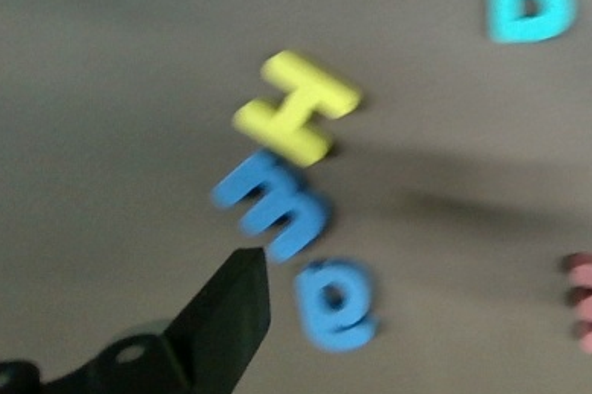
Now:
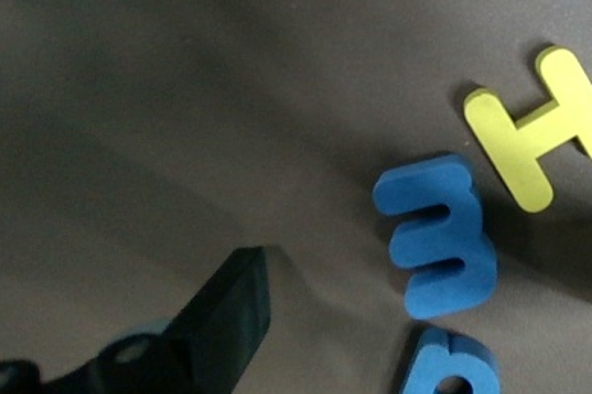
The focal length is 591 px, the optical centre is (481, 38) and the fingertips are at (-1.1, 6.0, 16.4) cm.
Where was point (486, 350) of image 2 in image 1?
[348, 259]
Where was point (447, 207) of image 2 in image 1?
[273, 181]
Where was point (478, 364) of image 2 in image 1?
[342, 270]
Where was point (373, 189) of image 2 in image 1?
[212, 193]
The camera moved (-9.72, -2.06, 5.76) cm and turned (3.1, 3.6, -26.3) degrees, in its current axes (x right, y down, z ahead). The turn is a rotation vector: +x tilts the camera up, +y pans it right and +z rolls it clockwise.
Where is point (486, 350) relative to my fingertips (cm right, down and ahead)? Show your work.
In image 1: (348, 259)
Lens distortion: small
Corrected for the turn = (348, 259) rotated by (-3.1, -3.6, 26.3) degrees = (211, 206)
Disparity in x = 211 - 486 = -275 px
Pixels from centre = 211 - 481 = -270 px
Depth = (focal length * move right - pixels from centre * move ahead) / disparity = (591 * (-9.72) - (-270) * 5.76) / (-275) = (-5744.52 - (-1555.2)) / (-275) = -4189.32 / (-275) = 15.2 cm
Right of the camera = (x - centre x) * depth / focal length = (486 - 481) * 15.2 / 591 = 0.1 cm
Down from the camera = (y - centre y) * depth / focal length = (350 - 38) * 15.2 / 591 = 8.0 cm
Offset = (right, down, depth) - fingertips = (0.1, 8.0, 15.2) - (-1.1, 6.0, 16.4) = (1.2, 2.0, -1.2) cm
Would the fingertips close on that exact spot? no
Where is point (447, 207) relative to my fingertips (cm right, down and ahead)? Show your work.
In image 1: (273, 181)
Lens distortion: small
Corrected for the turn = (273, 181) rotated by (-3.1, -3.6, 26.3) degrees = (178, 98)
Disparity in x = 178 - 447 = -269 px
Pixels from centre = 178 - 481 = -303 px
Depth = (focal length * move right - pixels from centre * move ahead) / disparity = (591 * (-9.72) - (-303) * 5.76) / (-269) = (-5744.52 - (-1745.28)) / (-269) = -3999.24 / (-269) = 14.9 cm
Right of the camera = (x - centre x) * depth / focal length = (447 - 481) * 14.9 / 591 = -0.9 cm
Down from the camera = (y - centre y) * depth / focal length = (207 - 38) * 14.9 / 591 = 4.3 cm
Offset = (right, down, depth) - fingertips = (-0.9, 4.3, 14.9) - (-1.1, 6.0, 16.4) = (0.2, -1.7, -1.5) cm
Would the fingertips close on that exact spot? no
